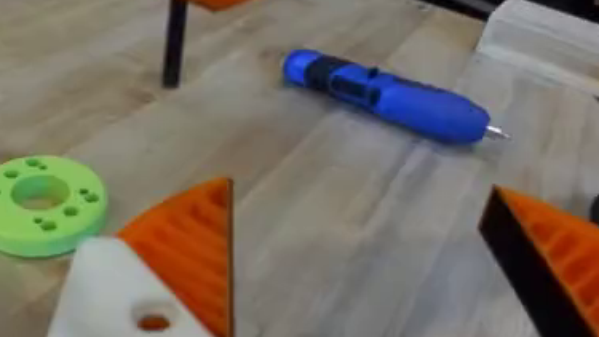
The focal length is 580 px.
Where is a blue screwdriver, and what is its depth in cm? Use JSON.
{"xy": [387, 95], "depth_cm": 55.6}
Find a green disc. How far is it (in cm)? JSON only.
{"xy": [40, 203], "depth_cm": 40.1}
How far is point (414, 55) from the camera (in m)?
0.723
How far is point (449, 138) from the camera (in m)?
0.550
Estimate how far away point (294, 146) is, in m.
0.514
